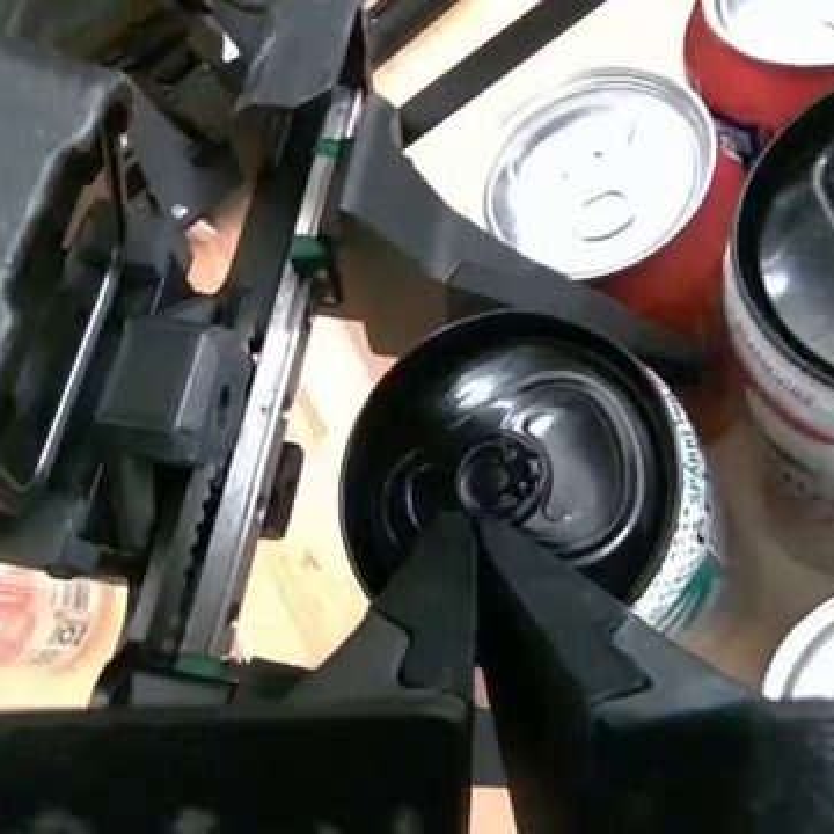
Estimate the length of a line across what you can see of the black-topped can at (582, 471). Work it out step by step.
Actual size ~ 5.9 cm
Endpoints: (351, 439), (709, 489)
Size in pixels = sqrt((709 - 351)**2 + (489 - 439)**2) = 361 px
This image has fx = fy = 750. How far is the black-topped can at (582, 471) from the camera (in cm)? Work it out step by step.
Distance from the camera = focal length * actual size / size in pixels = 750 * 5.9 / 361 = 12.3 cm
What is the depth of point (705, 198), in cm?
15.2
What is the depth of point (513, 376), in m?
0.13
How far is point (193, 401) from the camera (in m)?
0.12
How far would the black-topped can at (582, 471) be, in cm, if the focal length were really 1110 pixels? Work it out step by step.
Distance from the camera = focal length * actual size / size in pixels = 1110 * 5.9 / 361 = 18.1 cm
